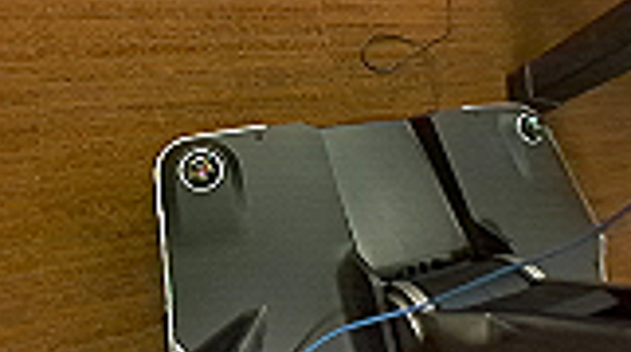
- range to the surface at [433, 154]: 58 cm.
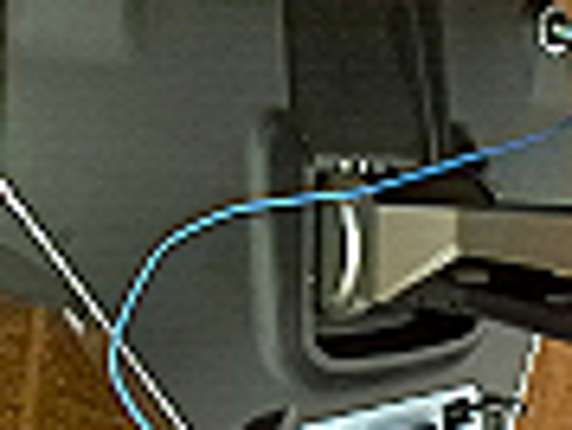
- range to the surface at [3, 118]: 45 cm.
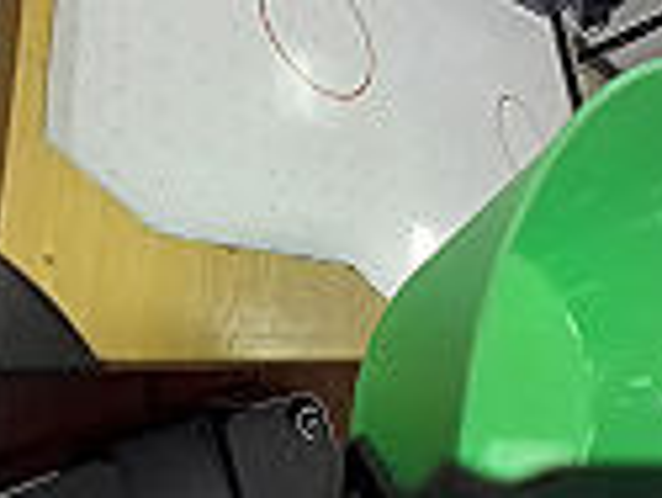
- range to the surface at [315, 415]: 92 cm.
